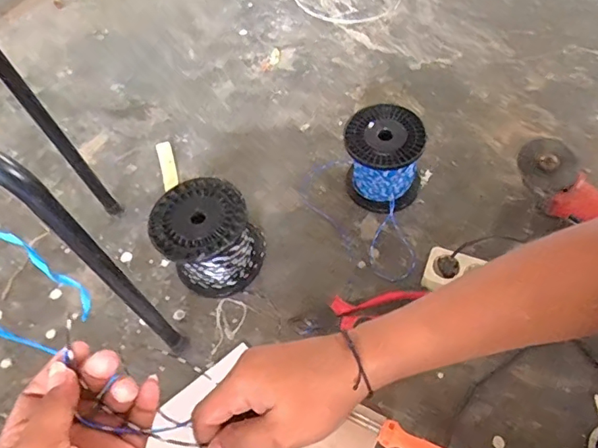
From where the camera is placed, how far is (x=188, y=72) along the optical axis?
39.53 inches

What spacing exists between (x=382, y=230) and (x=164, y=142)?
1.362ft

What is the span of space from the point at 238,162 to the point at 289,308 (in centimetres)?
28.8

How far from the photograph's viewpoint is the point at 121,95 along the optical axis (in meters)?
0.991

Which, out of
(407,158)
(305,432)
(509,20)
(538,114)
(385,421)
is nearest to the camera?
(305,432)

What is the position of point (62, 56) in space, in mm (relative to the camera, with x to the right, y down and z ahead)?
(-476, -342, 1066)

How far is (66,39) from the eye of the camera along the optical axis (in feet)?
3.580

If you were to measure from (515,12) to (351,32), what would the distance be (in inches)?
14.02

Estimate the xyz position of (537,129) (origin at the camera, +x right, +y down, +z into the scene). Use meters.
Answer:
(0.428, -0.170, 0.839)

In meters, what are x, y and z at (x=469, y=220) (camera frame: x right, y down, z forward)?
(0.272, -0.005, 0.761)

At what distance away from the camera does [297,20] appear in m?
1.064

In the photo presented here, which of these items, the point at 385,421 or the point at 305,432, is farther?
the point at 385,421

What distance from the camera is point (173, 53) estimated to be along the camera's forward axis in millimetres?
1033

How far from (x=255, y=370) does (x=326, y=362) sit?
47mm

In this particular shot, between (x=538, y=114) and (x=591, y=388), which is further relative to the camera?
(x=538, y=114)

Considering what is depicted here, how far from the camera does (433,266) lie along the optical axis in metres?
0.687

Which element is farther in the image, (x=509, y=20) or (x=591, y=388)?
(x=509, y=20)

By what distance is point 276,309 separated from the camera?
2.313 ft

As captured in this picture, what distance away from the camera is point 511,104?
88.6cm

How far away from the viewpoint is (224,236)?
2.151 ft

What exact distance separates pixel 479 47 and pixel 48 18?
3.030ft

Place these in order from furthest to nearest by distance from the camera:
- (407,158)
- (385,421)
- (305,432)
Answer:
1. (407,158)
2. (385,421)
3. (305,432)

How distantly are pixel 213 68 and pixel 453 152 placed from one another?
50.3cm
